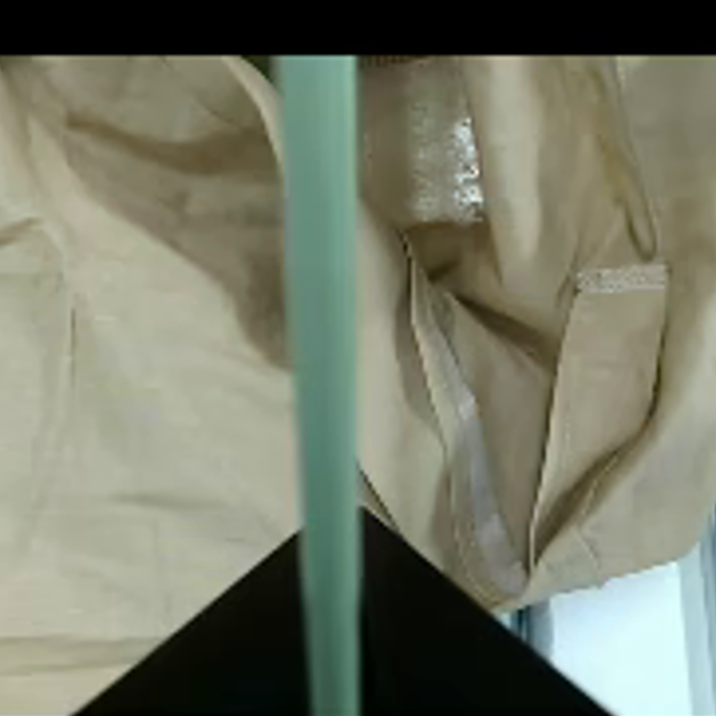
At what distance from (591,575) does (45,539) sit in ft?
0.608

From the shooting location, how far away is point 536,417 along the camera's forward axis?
34.4cm

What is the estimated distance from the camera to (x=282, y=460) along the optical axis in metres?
0.305

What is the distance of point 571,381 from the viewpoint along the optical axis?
1.109 ft

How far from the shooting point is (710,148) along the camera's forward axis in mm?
314

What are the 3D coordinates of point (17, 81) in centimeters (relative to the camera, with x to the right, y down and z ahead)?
(-10.8, -8.8, 30.1)

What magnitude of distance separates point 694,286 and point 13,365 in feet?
0.734

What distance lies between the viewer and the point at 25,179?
29.8 centimetres

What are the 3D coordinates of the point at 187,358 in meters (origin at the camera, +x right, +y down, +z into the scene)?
(-0.054, 0.000, 0.300)

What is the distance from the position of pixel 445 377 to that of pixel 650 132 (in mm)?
105

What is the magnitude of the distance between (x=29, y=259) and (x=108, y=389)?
0.156 ft

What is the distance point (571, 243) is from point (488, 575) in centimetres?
11.9

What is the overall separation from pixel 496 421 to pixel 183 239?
12.5 cm

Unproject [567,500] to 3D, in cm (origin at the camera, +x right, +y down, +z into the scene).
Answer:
(7.2, 4.9, 32.9)

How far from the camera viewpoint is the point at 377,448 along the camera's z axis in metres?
0.320

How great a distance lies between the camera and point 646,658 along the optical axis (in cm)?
36.0

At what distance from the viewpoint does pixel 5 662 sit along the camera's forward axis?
0.275 m

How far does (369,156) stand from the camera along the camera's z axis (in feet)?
1.123
